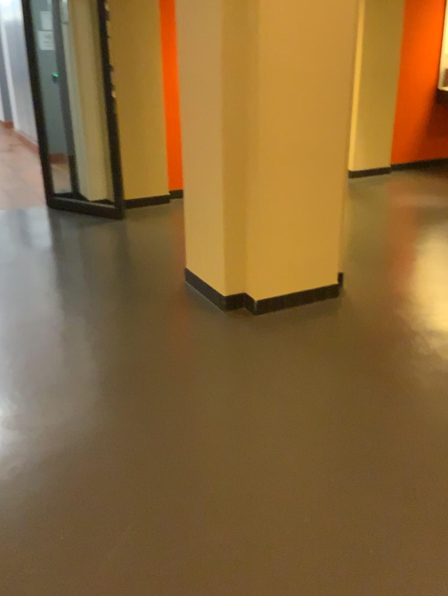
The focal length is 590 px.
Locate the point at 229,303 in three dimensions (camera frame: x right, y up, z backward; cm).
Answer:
(3, -3, -341)

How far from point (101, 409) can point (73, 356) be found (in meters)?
0.50

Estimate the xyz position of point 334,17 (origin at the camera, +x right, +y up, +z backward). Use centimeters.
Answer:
(54, 138, -287)

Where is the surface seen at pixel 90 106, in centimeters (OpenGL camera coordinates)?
(-109, 156, -483)

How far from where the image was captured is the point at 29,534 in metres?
1.86

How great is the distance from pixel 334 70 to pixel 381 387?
1.60 m

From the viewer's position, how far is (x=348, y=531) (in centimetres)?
184

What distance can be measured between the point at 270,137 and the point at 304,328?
3.30ft

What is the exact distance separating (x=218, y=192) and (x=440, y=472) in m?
1.80

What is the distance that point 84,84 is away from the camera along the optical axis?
4.76 m

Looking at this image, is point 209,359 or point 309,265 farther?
point 309,265

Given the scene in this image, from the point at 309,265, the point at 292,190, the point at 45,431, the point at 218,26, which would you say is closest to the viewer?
the point at 45,431

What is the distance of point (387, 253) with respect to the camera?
13.9 ft

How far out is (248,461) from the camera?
2.15 metres

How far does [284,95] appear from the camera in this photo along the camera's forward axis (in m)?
2.90

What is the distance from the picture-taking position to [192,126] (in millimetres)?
3216

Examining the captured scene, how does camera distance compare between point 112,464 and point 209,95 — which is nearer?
point 112,464

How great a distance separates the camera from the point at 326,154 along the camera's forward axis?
10.3 feet

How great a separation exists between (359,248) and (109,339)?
7.00 ft

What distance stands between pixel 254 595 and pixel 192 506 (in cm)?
38

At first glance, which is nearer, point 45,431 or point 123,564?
point 123,564

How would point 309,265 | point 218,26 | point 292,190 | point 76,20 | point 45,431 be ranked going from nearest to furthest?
1. point 45,431
2. point 218,26
3. point 292,190
4. point 309,265
5. point 76,20

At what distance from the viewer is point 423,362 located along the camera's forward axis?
2799 millimetres
